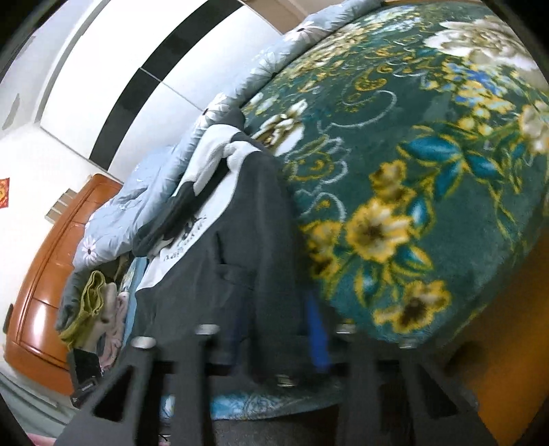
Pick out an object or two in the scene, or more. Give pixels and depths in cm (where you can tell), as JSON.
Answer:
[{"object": "green floral blanket", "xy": [412, 171], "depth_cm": 11.2}, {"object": "jacket", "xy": [240, 239]}, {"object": "orange wooden headboard", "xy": [45, 292]}, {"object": "pale blue duvet", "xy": [144, 195], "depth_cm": 87.7}]

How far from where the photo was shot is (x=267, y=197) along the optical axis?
167 millimetres

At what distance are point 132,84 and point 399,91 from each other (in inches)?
82.59

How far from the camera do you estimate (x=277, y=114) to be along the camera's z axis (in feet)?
1.044

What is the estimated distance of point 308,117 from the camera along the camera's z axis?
0.764 feet

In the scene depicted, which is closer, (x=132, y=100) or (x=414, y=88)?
(x=414, y=88)

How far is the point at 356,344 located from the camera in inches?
2.60

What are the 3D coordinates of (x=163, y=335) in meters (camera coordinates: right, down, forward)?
(-0.146, 0.130, 0.229)

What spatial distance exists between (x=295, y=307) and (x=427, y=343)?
0.076 meters

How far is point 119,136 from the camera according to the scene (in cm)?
143.7

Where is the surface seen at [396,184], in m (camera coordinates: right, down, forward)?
(0.080, -0.034, 0.118)

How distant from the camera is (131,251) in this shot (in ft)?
2.816

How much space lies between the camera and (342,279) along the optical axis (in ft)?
0.401

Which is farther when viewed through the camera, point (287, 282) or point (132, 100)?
point (132, 100)

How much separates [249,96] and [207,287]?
2.028 feet

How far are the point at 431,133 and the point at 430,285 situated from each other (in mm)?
108

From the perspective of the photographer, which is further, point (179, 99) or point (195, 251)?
point (179, 99)

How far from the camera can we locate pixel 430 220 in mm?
96
